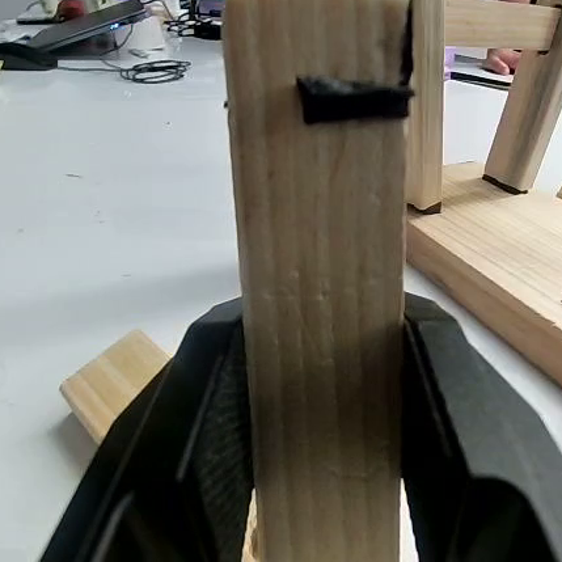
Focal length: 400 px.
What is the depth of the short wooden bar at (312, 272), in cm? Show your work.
Physical size ≈ 2.9 cm
Opposite edges: (239, 272), (402, 272)
Size in the image = 402 - 239 = 163 px
Depth = focal length × physical size / size in the image = 400 × 2.9 / 163 = 7.1 cm
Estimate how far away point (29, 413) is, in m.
0.15
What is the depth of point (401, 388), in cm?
7.4
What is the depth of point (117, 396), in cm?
14.1
